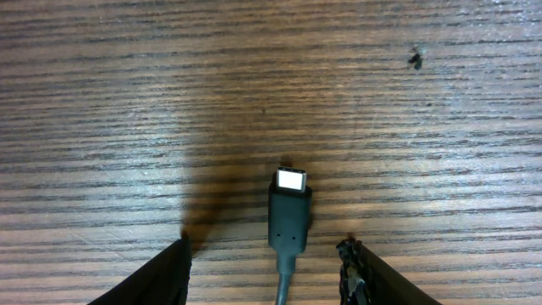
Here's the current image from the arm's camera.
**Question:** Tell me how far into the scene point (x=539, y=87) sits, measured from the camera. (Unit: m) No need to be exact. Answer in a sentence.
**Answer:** The distance from the camera to point (x=539, y=87) is 0.07 m.

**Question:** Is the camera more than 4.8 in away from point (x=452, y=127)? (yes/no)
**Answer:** no

